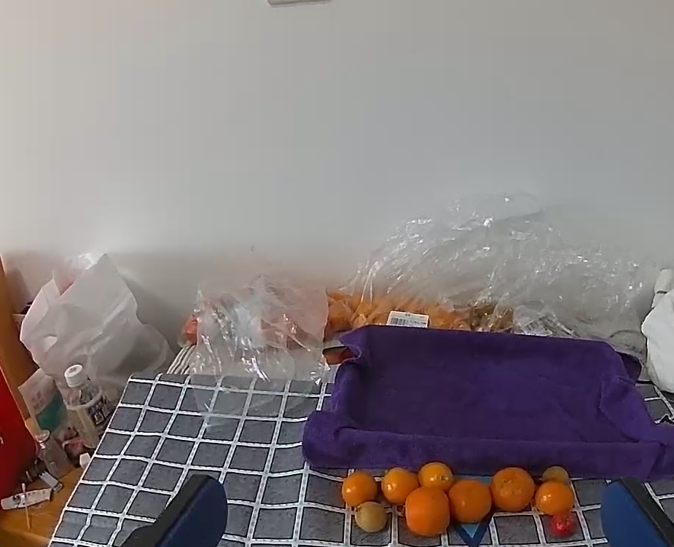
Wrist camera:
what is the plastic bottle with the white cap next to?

a white plastic bag

Tell me whether the purple towel-lined tray seen at x=489, y=399 is closer to the camera than the point at x=179, y=312. True or false?

true

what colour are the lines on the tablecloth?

the lines on the tablecloth are white.

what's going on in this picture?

a bunch of small fruits sit on a checked cloth in front of a tray covered in purple fabric, with plastic bags along a plain wall behind.

